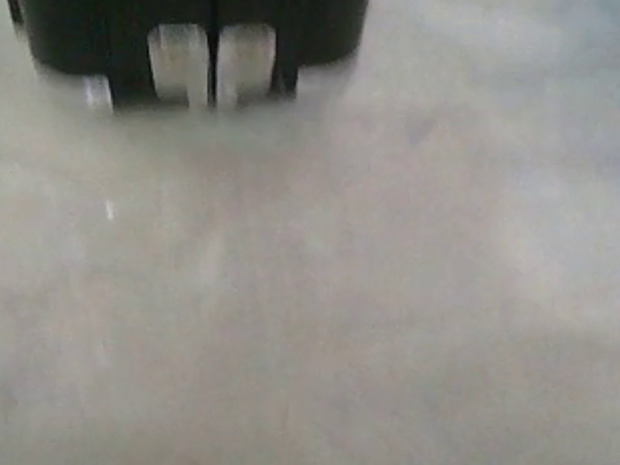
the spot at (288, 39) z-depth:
5.7 inches
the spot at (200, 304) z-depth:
5.8 inches
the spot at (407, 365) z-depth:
5.7 inches
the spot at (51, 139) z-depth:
6.4 inches
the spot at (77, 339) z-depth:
5.5 inches
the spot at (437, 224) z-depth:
6.4 inches
